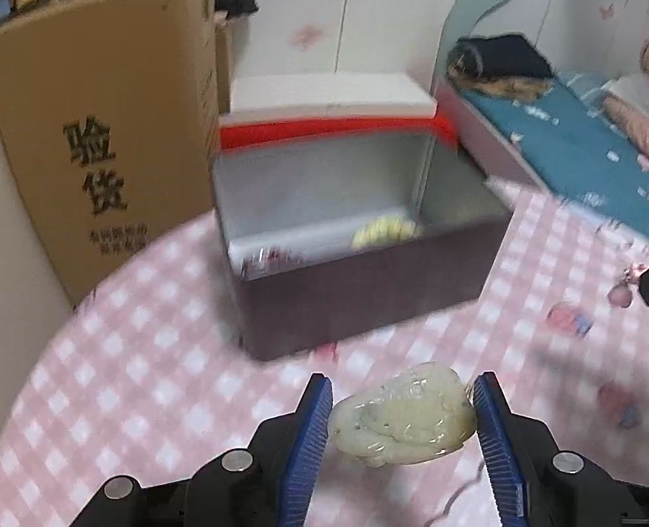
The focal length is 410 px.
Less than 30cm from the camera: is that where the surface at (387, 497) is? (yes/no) yes
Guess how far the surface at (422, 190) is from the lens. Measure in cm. ~28.5cm
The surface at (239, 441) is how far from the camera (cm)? ~18.0cm
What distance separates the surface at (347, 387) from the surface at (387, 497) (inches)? ~2.4in
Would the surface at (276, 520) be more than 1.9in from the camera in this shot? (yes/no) yes
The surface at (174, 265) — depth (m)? ~0.260m
